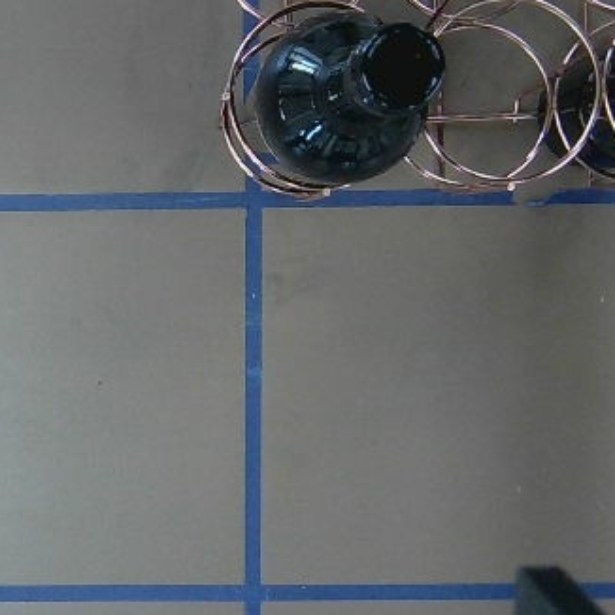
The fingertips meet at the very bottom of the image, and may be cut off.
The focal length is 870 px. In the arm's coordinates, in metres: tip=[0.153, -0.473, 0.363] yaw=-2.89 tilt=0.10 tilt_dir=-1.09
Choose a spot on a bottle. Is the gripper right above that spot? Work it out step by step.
Bottle: at (348, 83)
Spot straight below the gripper: (215, 372)
Offset right in the picture ≈ 0.042 m
Offset up in the picture ≈ 0.119 m
Picture right, in the arm's axes = (cos(yaw), sin(yaw)) = (cos(-2.89), sin(-2.89)) = (-0.969, -0.249)
Picture up, in the arm's axes = (-sin(yaw), cos(yaw)) = (0.249, -0.969)
Move = offset right * picture right + offset up * picture up = 0.042 * (-0.969, -0.249) + 0.119 * (0.249, -0.969) = (-0.011, -0.126) m
Target = tip + move = (0.153, -0.473) + (-0.011, -0.126) = (0.142, -0.599) m
Length of the move = sqrt((-0.011)^2 + (-0.126)^2) = 0.126 m
Lined up (within 0.02 m)? 0.126 >= 0.02, so no
